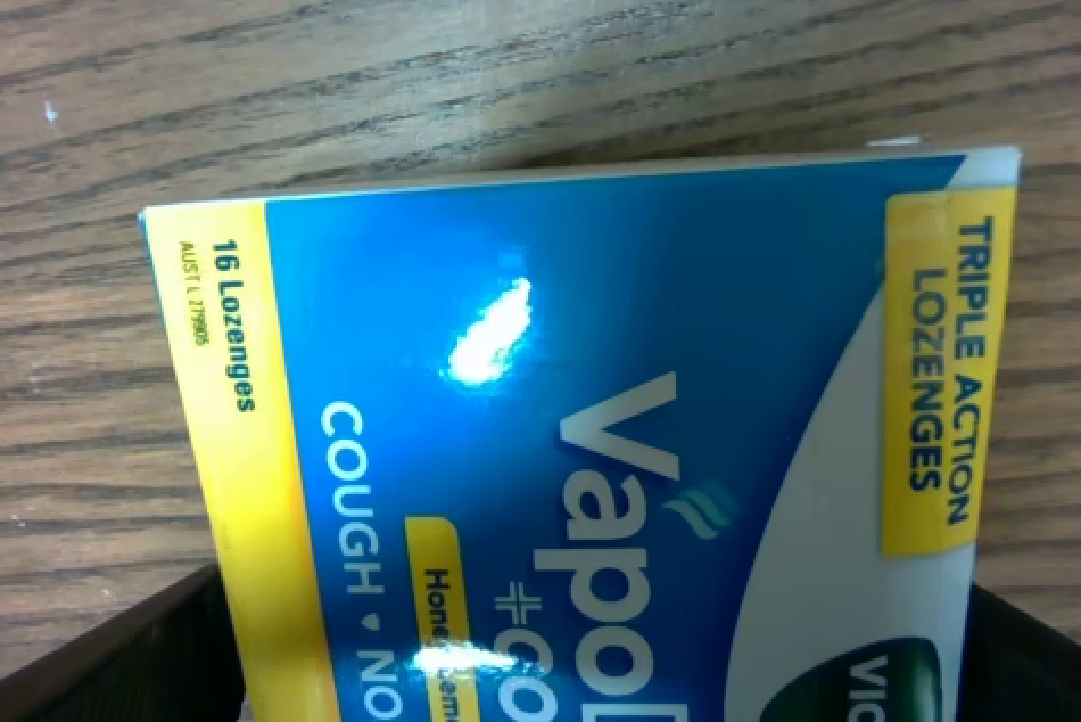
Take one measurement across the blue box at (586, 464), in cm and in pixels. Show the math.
Actual size ≈ 7.3 cm
Edge pixels: (203, 481), (983, 447)
Size in pixels = sqrt((983 - 203)^2 + (481 - 447)^2) = 781 px
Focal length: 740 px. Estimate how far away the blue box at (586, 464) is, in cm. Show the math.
Depth = focal length * actual size / size in pixels = 740 * 7.3 / 781 = 6.9 cm
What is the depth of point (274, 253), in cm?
6.6
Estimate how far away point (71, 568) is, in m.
0.116
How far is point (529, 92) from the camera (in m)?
0.094
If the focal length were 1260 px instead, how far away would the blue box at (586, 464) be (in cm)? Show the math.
Depth = focal length * actual size / size in pixels = 1260 * 7.3 / 781 = 11.8 cm
